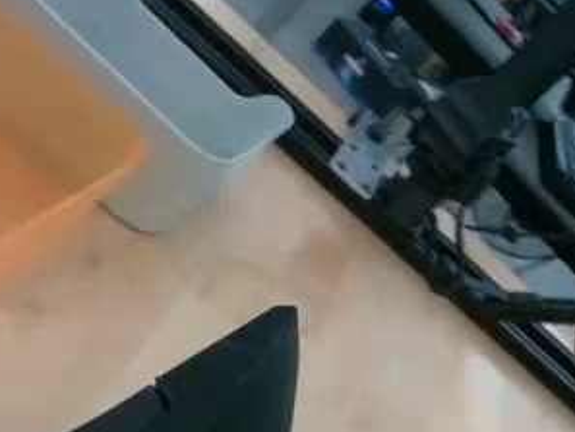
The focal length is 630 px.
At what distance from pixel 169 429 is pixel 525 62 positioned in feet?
1.735

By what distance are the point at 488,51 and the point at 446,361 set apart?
0.558 m

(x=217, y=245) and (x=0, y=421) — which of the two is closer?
(x=0, y=421)

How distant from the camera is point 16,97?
381mm

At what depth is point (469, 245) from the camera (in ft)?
2.376

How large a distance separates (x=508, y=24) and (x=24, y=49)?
3.138ft

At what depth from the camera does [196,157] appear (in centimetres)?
37.2

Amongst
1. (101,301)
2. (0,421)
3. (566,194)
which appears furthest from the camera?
(566,194)

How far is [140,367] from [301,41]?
3.107 m

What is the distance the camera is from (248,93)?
60.2cm

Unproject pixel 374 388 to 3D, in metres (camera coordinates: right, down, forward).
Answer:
(0.065, 0.127, 0.459)

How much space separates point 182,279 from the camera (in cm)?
41.1

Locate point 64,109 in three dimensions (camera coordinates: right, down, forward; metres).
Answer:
(-0.124, -0.060, 0.374)

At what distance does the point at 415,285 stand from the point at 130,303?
31.0cm

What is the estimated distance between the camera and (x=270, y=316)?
0.333 ft

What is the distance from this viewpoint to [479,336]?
0.612 meters

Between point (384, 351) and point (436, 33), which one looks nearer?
point (384, 351)

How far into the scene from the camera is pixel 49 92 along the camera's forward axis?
14.69 inches

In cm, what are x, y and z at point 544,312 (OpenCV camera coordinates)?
(26.0, 9.8, 60.4)

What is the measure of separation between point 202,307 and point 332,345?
108 millimetres

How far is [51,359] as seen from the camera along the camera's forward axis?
322 millimetres

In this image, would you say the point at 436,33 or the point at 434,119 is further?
the point at 436,33

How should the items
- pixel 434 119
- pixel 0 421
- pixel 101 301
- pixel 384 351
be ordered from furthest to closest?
pixel 434 119 → pixel 384 351 → pixel 101 301 → pixel 0 421
